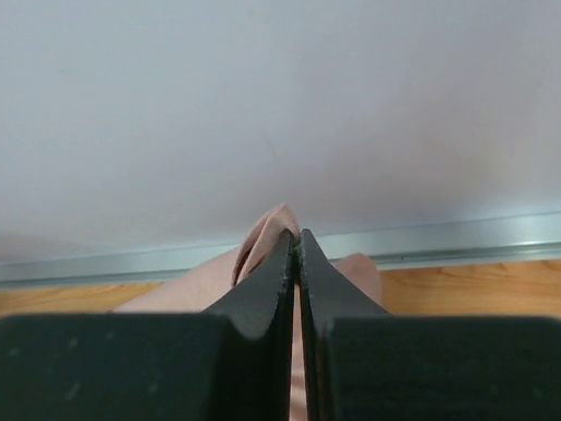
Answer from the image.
camera-to-point (464,97) distance (cm):
17.8
camera depth of point (457,215) (cm):
29.9
point (460,282) camera range (cm):
29.4
point (158,23) or point (271,147) farther away:
point (271,147)
